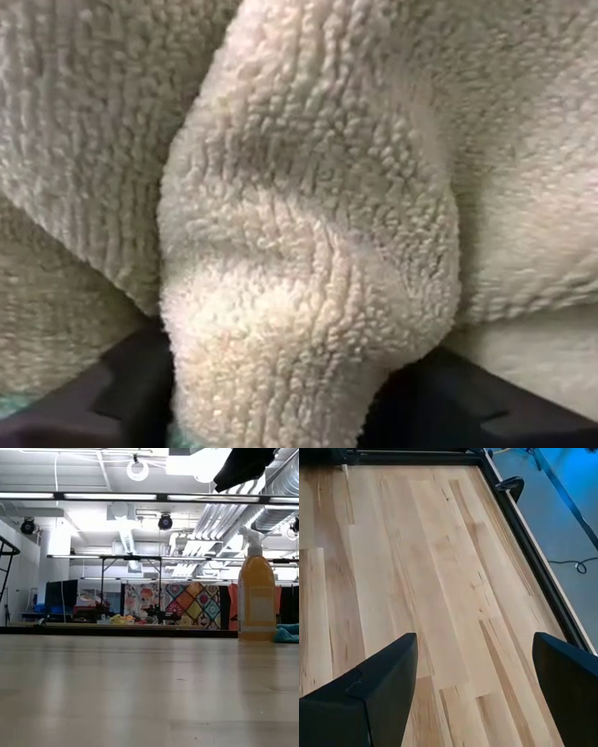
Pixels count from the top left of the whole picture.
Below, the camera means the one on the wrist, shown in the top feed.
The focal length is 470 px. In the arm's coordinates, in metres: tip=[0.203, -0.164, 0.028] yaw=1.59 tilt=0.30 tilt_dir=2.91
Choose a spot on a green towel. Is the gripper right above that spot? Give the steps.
Green towel: at (275, 403)
Going straight down, the gripper lands at: (278, 327)
Error right in the image ≈ -0.008 m
Error up in the image ≈ 0.000 m
Image right, in the arm's axes = (cos(yaw), sin(yaw)) = (cos(1.59), sin(1.59)) = (-0.019, 1.000)
Image up, in the arm's axes = (-sin(yaw), cos(yaw)) = (-1.000, -0.019)
Move = error right · image right + error up · image up = -0.008 · (-0.019, 1.000) + 0.000 · (-1.000, -0.019) = (0.000, -0.008) m
Target = tip + move = (0.203, -0.164) + (0.000, -0.008) = (0.203, -0.172) m
Length of the move = √(0.000² + (-0.008)²) = 0.008 m
Lined up (within 0.02 m)? 0.008 < 0.02, so yes
